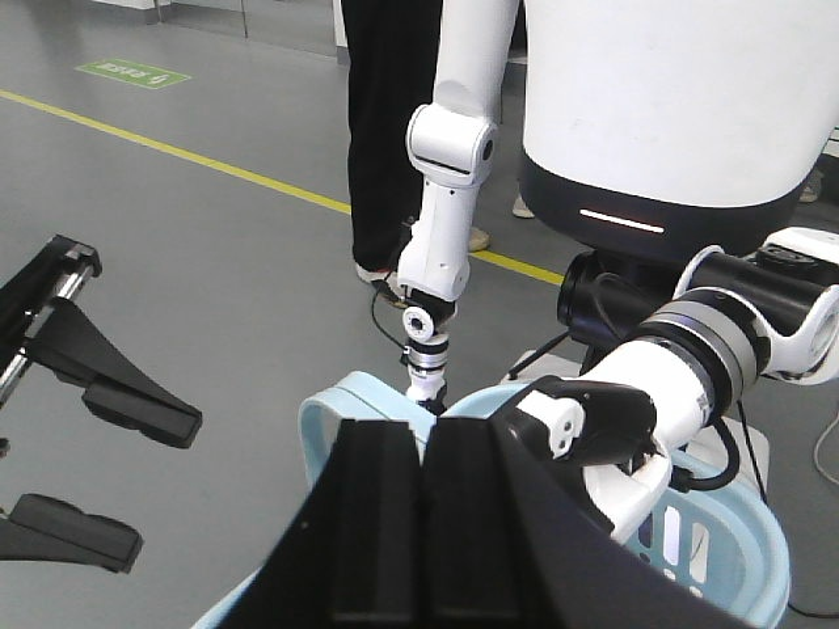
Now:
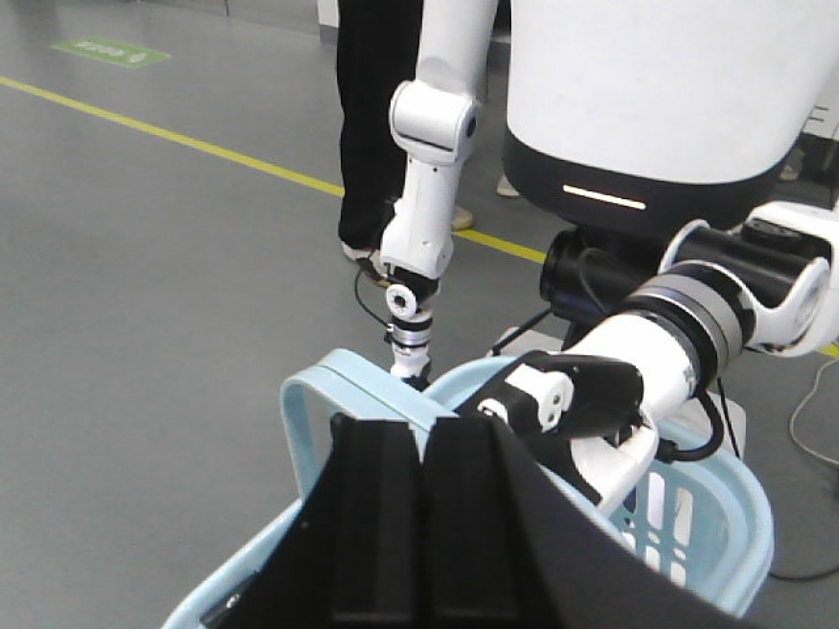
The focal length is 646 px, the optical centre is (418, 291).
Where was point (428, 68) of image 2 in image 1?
[445, 92]
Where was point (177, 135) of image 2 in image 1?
[198, 156]
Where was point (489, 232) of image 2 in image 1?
[506, 253]
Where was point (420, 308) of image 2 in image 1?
[436, 331]
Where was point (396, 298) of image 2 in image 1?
[413, 320]
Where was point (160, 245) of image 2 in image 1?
[178, 264]
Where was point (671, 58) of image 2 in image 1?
[690, 82]
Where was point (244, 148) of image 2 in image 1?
[263, 169]
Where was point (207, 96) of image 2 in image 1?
[228, 118]
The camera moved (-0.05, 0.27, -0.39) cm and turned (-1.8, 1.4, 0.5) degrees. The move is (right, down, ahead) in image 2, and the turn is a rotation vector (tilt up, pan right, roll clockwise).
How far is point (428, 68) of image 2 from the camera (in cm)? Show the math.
Match in image 1: (445, 92)
Lens distortion: small
Without the rotation = (445, 92) rotated by (1.8, -1.4, -0.5) degrees = (428, 70)
Disparity in y = 70 - 68 = 2 px, too small to triangulate
Depth: about 72.1 cm
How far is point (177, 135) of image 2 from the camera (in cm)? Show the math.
Match in image 1: (198, 156)
Lens distortion: small
Without the rotation = (198, 156) rotated by (1.8, -1.4, -0.5) degrees = (177, 135)
Disparity in x = 177 - 177 = 0 px, too small to triangulate
Depth: about 266.0 cm
